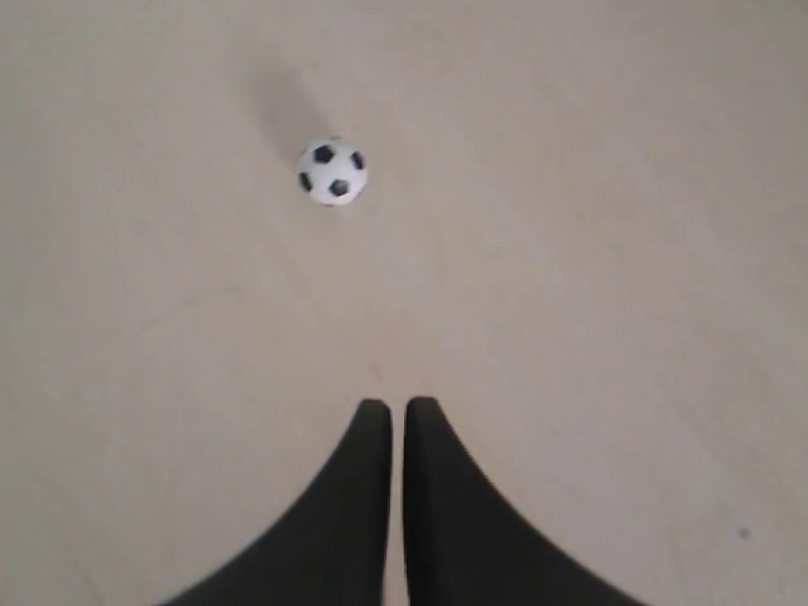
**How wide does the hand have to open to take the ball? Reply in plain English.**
roughly 1.4 in

